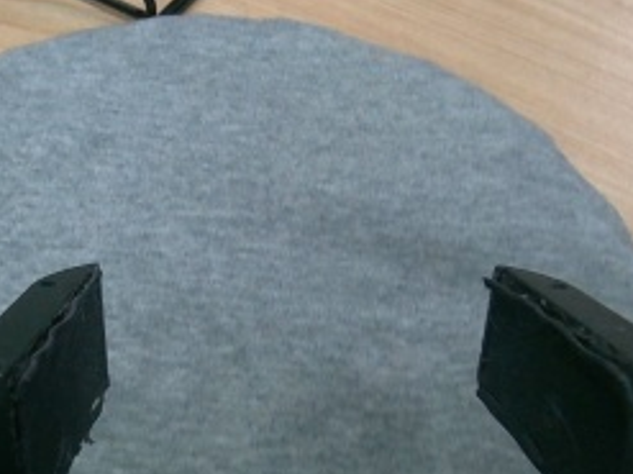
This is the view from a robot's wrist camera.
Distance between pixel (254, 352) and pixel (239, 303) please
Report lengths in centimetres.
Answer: 1.3 cm
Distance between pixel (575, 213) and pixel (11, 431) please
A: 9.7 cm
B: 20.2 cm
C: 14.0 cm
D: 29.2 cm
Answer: C
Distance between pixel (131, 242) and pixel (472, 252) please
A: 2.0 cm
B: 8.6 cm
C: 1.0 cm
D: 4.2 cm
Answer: B
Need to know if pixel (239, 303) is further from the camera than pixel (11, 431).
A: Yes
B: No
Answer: A
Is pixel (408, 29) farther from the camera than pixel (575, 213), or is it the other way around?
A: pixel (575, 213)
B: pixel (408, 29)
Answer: B
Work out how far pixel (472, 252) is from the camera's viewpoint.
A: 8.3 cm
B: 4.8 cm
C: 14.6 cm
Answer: C
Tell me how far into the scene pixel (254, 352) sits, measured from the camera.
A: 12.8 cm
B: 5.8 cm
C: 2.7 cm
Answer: A
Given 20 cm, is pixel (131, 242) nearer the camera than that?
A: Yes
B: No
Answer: A
